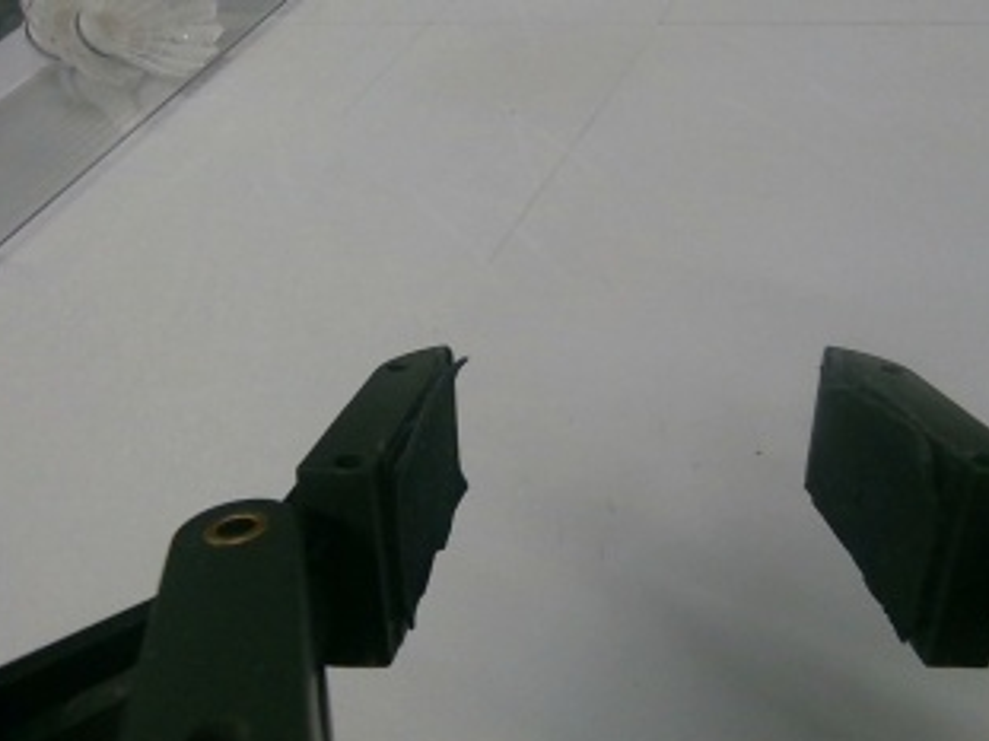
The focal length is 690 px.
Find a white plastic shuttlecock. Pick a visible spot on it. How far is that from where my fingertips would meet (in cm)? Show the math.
Where the fingertips would meet: at (635, 421), depth ≈ 11.2 cm
White plastic shuttlecock: at (119, 39), depth ≈ 36.1 cm
Ahead = object depth - fingertip depth = 36.1 - 11.2 = 24.9 cm
Right of the fingertips ≈ -25.2 cm
Down from the fingertips ≈ -18.7 cm
Distance = sqrt(ahead^2 + right^2 + down^2) = sqrt(24.9^2 + (-25.2)^2 + (-18.7)^2) = 40.1 cm
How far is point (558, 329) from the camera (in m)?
0.192
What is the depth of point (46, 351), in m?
0.249
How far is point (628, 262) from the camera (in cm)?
20.1
